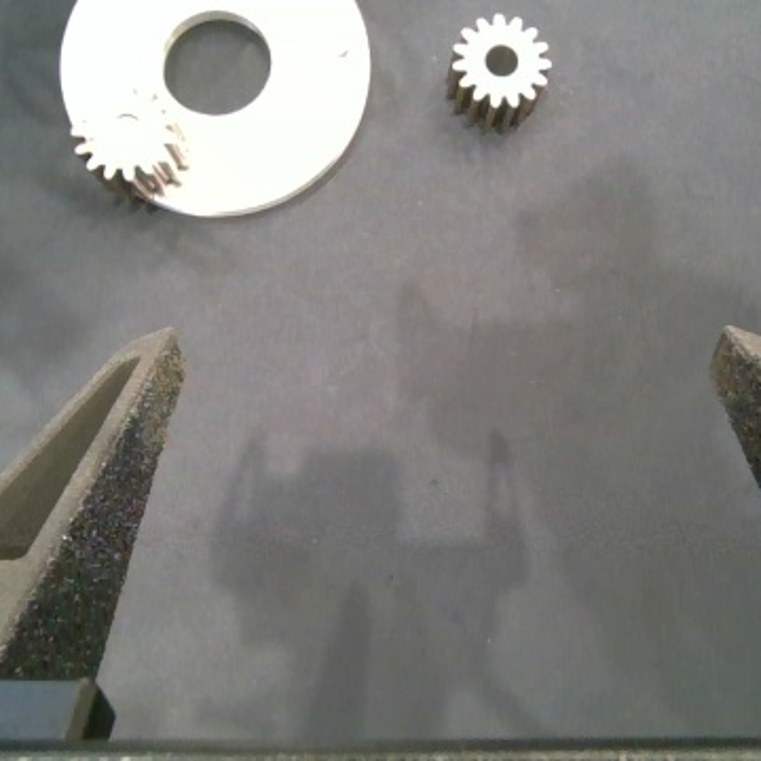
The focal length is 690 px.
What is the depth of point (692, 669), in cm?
29.5
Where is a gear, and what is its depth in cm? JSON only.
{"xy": [497, 66], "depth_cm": 30.2}
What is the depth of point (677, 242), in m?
0.312
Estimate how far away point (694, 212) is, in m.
0.314
